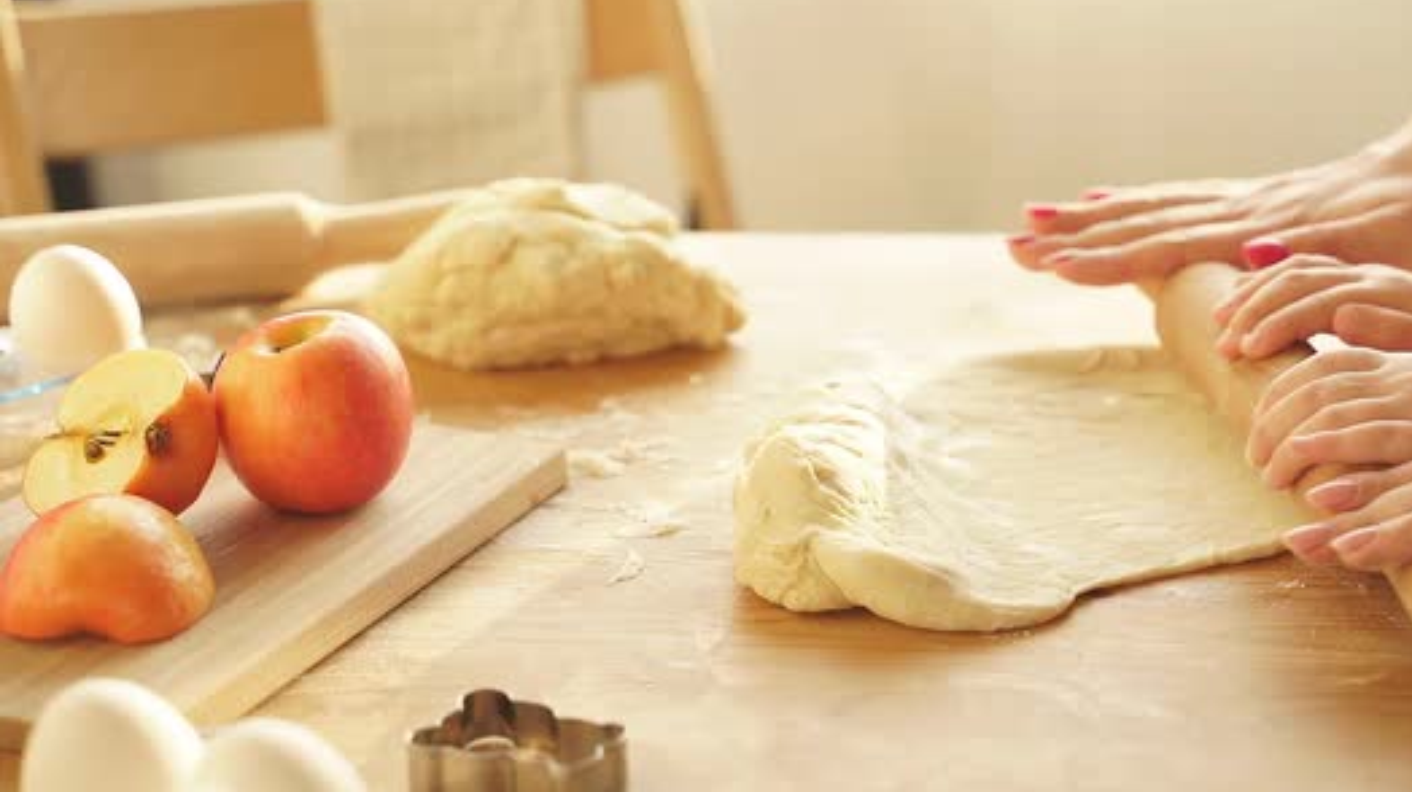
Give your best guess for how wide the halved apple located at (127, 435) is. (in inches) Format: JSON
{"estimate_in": 3.0}

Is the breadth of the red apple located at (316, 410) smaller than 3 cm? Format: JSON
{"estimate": false}

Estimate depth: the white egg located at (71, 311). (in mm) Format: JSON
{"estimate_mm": 1185}

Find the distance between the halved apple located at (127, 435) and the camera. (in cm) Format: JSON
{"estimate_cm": 103.9}

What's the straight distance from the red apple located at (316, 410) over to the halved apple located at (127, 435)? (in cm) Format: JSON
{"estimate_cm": 6.9}

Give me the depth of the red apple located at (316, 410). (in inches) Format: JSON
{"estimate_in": 41.3}

